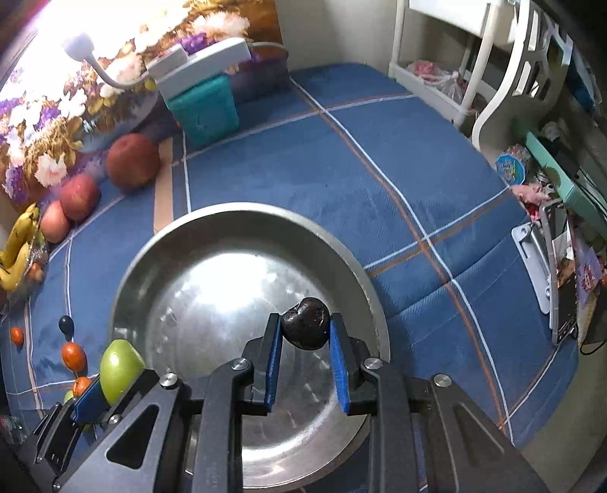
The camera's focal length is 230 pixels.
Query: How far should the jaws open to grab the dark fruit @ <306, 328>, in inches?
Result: approximately 1.0 in
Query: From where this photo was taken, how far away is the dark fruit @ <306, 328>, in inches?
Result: approximately 4.3 in
